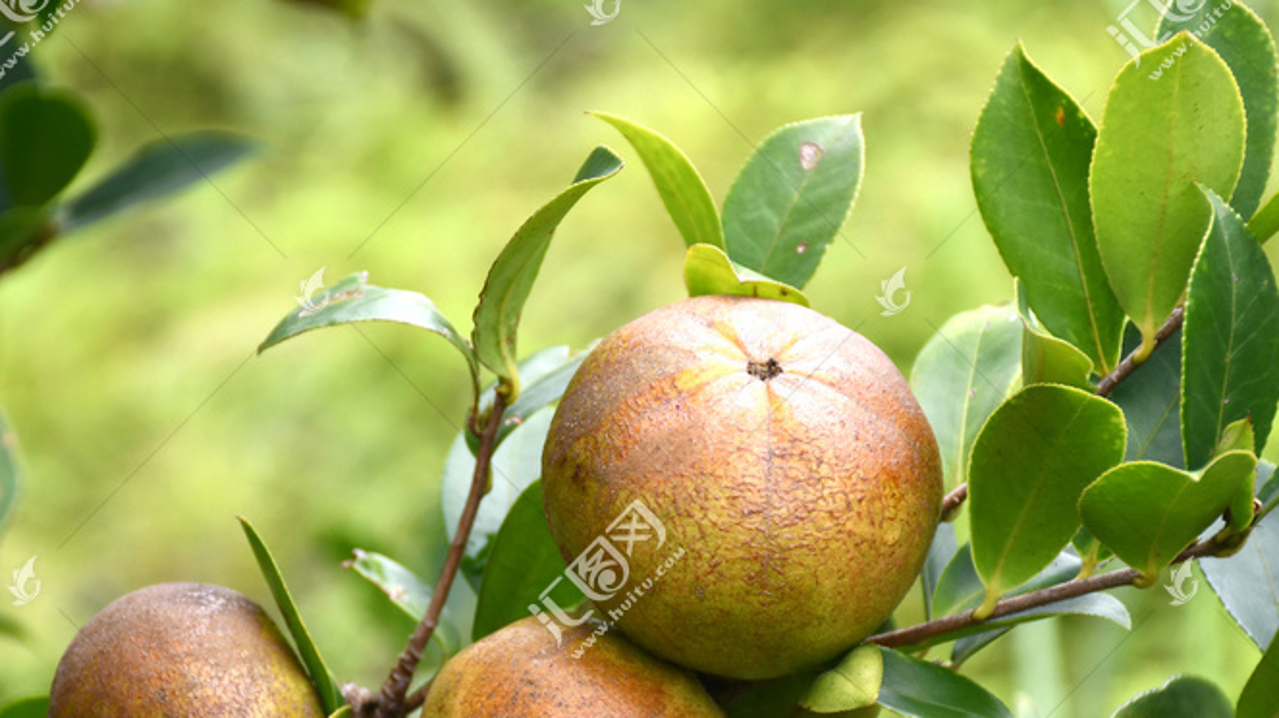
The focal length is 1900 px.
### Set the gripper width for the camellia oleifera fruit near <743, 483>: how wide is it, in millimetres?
Approximately 45 mm

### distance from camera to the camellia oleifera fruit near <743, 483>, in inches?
Approximately 8.7 in

